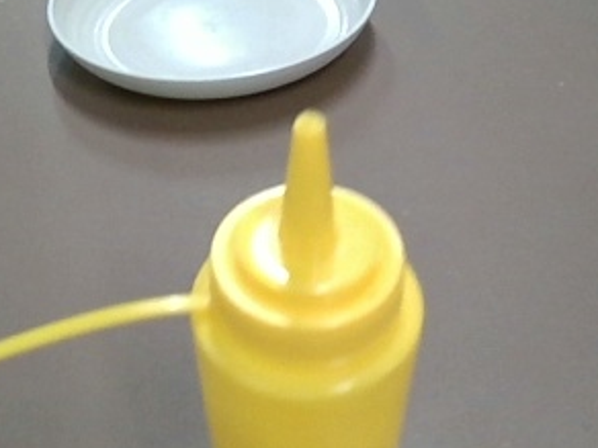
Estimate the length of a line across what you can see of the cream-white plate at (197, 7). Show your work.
Physical size ≈ 19.6 cm
Edges: (48, 8), (371, 8)
Size in the image = 371 - 48 = 323 px
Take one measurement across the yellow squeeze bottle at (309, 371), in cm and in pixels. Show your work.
Physical size ≈ 4.4 cm
Edges: (204, 389), (414, 354)
Size in the image = sqrt((414 - 204)^2 + (389 - 354)^2) = 213 px
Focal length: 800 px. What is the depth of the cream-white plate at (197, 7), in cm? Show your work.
Depth = focal length * physical size / size in the image = 800 * 19.6 / 323 = 48.5 cm
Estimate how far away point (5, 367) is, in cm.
31.8
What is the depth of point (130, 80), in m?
0.420
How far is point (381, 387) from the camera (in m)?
0.155
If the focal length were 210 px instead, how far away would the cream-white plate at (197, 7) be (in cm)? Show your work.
Depth = focal length * physical size / size in the image = 210 * 19.6 / 323 = 12.7 cm
